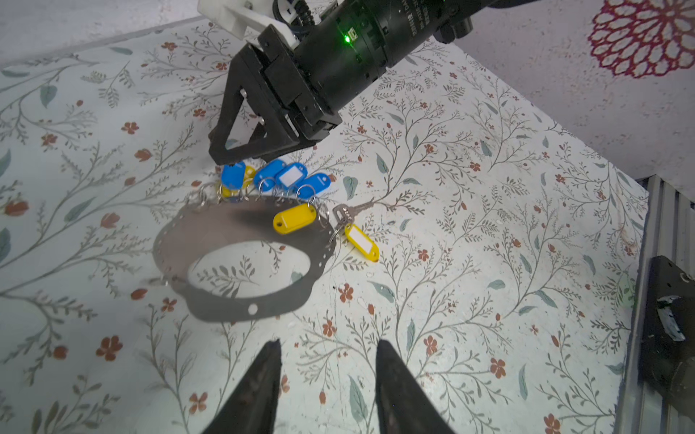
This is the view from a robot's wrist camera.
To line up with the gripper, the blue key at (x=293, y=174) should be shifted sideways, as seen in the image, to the right.
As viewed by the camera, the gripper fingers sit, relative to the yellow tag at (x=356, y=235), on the left.
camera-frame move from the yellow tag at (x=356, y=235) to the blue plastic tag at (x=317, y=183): 0.04 m to the left, 0.06 m up and 0.02 m forward
